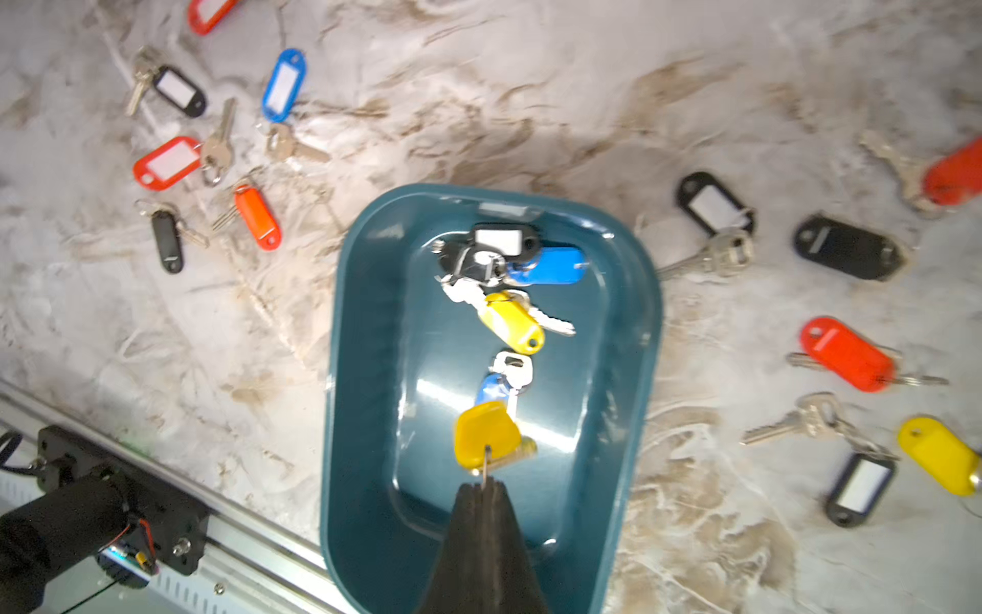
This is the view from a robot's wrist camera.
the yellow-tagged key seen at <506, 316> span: 1.9 inches
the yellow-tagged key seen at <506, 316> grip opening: 0.9 inches
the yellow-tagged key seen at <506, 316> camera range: 8.8 inches
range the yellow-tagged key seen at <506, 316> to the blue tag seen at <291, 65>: 8.7 inches
